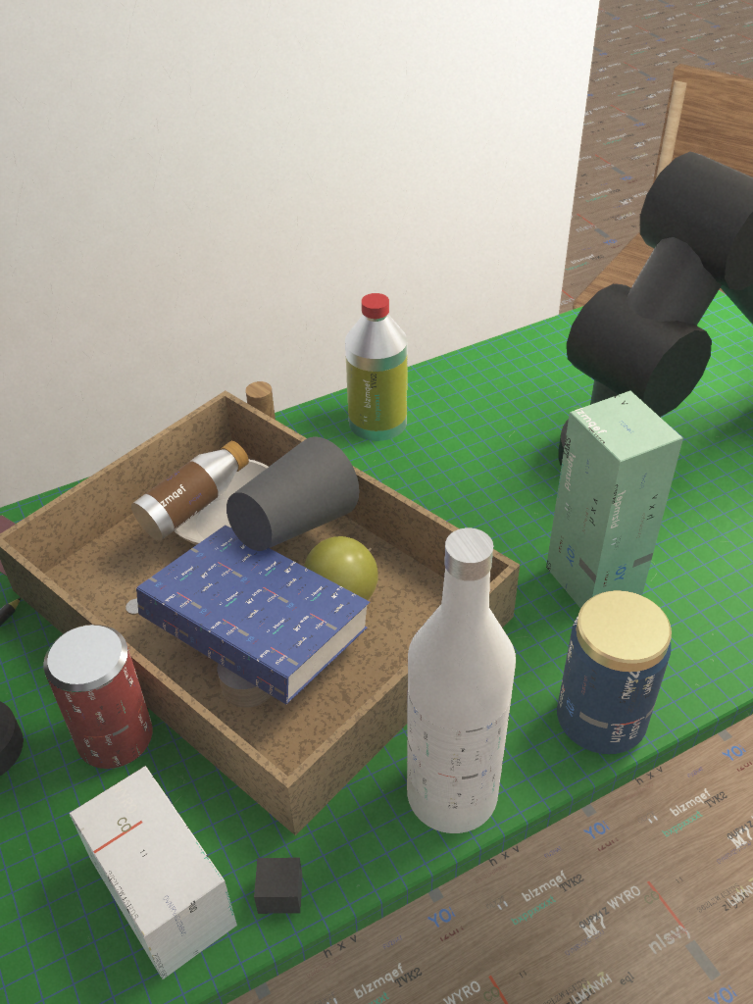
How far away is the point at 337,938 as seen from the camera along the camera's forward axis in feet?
2.525

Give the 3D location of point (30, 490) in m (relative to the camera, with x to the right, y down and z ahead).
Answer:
(-0.501, -0.016, 1.444)

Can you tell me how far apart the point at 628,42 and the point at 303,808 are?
455.3 centimetres

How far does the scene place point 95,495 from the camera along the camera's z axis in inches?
40.07

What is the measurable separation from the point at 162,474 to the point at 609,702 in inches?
21.26

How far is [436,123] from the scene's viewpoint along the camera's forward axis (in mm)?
1391

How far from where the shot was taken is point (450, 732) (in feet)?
2.315

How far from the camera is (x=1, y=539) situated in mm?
948

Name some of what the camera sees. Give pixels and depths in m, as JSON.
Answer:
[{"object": "box", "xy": [155, 871], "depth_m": 0.708}, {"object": "cup", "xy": [294, 495], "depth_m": 0.929}]

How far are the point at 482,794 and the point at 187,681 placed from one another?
0.978 feet

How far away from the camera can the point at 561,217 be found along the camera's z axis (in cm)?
161.8

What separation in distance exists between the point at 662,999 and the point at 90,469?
1.226 metres

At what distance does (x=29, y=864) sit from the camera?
0.795m

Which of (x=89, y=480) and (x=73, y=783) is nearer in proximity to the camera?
(x=73, y=783)

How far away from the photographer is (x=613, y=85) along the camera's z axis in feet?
13.700

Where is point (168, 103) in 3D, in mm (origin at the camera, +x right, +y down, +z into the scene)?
(-249, -477, 1191)

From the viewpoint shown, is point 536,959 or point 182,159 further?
point 536,959

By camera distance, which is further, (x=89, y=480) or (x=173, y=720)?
(x=89, y=480)
